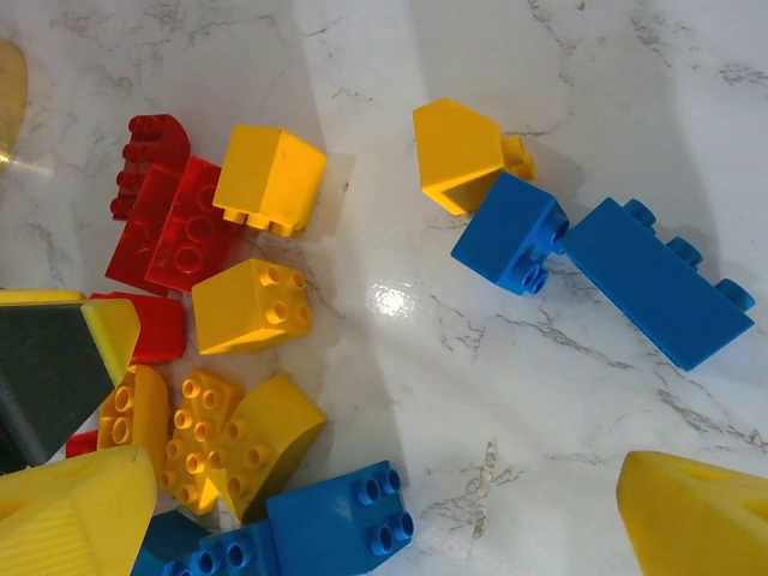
To set a block down between the yellow lego at pixel (462, 149) and the blue lego at pixel (691, 317) in the image, which side of the yellow lego at pixel (462, 149) should it go on, left or right? right
Told to pick the object farther right in the photo, which should the robot choose: the blue lego at pixel (691, 317) or the yellow brick at pixel (270, 177)? the blue lego
If the photo were rotated 90 degrees clockwise, which would be further left: the blue lego at pixel (691, 317) or the yellow lego at pixel (462, 149)? the blue lego
If a person has spotted the yellow brick at pixel (270, 177), is looking rightward in the picture the right advice for finding the yellow lego at pixel (462, 149)? yes
